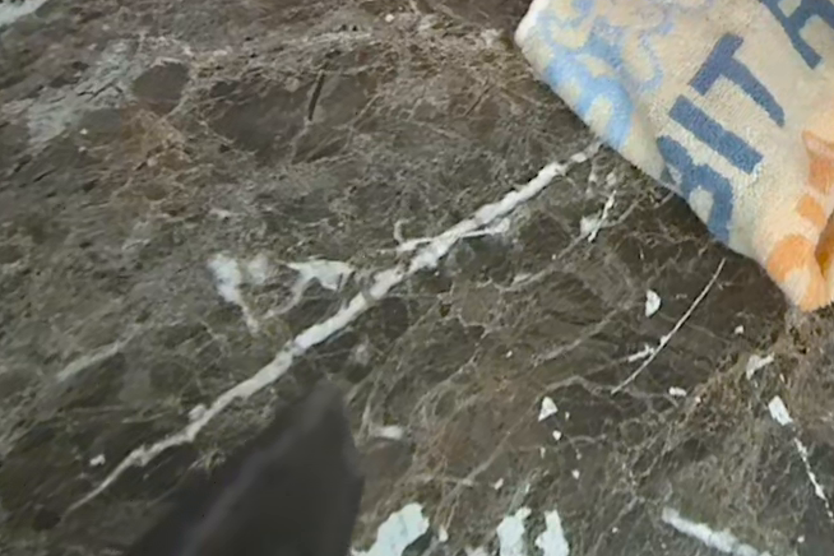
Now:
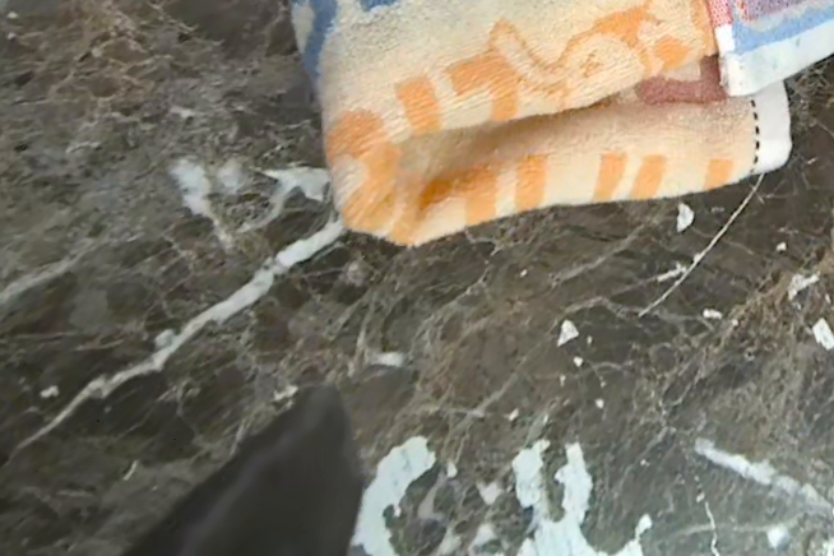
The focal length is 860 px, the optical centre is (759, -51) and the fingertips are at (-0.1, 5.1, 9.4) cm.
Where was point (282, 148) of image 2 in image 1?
[303, 243]
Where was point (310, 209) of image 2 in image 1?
[325, 297]
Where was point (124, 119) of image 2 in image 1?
[171, 219]
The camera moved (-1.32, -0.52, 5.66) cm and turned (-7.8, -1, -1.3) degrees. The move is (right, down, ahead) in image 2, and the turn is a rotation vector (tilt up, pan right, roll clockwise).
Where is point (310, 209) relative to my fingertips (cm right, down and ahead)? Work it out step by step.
Same point in image 1: (325, 297)
Lens distortion: small, but non-square pixels can throw off triangulation
Estimated depth: about 26.1 cm
Right of the camera: about -13.6 cm
Down from the camera: about 7.4 cm
From the fingertips = (right, down, depth) - fingertips = (-13.6, 7.4, 26.1) - (-0.1, 5.1, 9.4) = (-13.5, 2.3, 16.7) cm
Is that point where the fingertips would close? no
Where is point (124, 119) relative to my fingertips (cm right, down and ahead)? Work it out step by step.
Same point in image 1: (171, 219)
Lens distortion: small
With the camera's turn undone = (171, 219) rotated by (7.8, 1, 1.3) degrees = (206, 80)
Disparity in x = 206 - 124 = 82 px
Pixels from centre = 206 - 759 = -553 px
Depth = (focal length * move right - pixels from centre * move ahead) / disparity = (860 * (-1.32) - (-553) * 5.66) / 82 = (-1135.2 - (-3129.98)) / 82 = 1994.78 / 82 = 24.3 cm
Right of the camera: about -17.9 cm
Down from the camera: about 4.5 cm
From the fingertips = (right, down, depth) - fingertips = (-17.9, 4.5, 24.3) - (-0.1, 5.1, 9.4) = (-17.8, -0.6, 14.9) cm
Is that point where the fingertips would close? no
